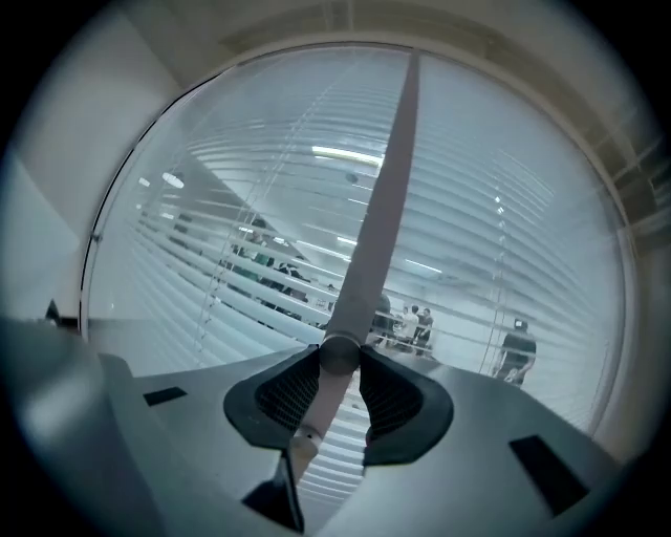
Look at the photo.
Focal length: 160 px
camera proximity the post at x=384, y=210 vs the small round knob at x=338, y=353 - the small round knob
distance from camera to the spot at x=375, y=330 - 12 centimeters
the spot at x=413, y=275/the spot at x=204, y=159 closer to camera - the spot at x=413, y=275
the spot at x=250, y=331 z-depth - 14 centimeters
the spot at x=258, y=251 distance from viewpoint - 16 centimeters
